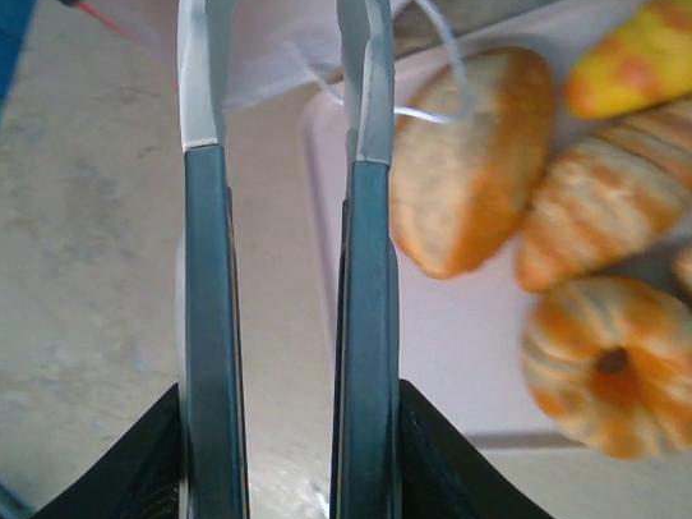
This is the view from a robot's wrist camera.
Measured against the claw, the small golden-orange pastry at (605, 339) lies right.
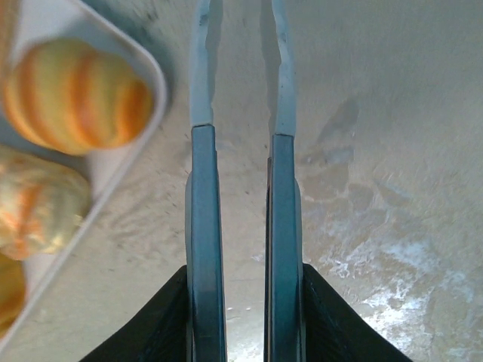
Measured against the claw, the tray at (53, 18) lies left.
